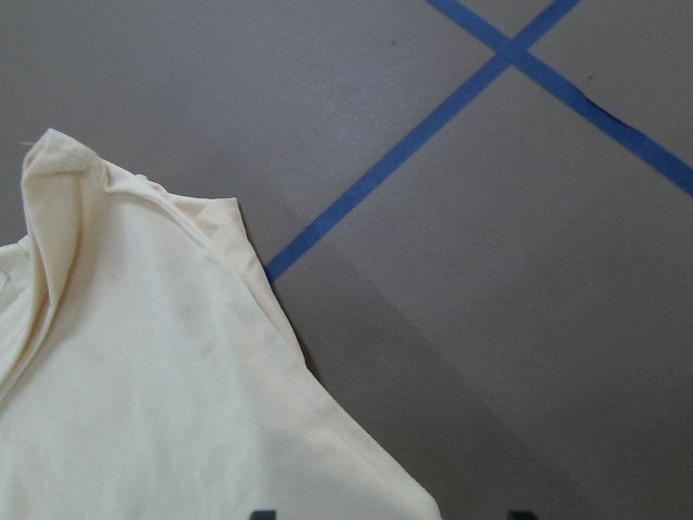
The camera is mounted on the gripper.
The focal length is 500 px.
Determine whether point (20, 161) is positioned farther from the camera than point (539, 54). Yes.
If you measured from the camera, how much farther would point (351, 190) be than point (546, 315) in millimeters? 43 mm.
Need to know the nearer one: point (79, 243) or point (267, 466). Point (267, 466).
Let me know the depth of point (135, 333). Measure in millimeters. 256 mm.
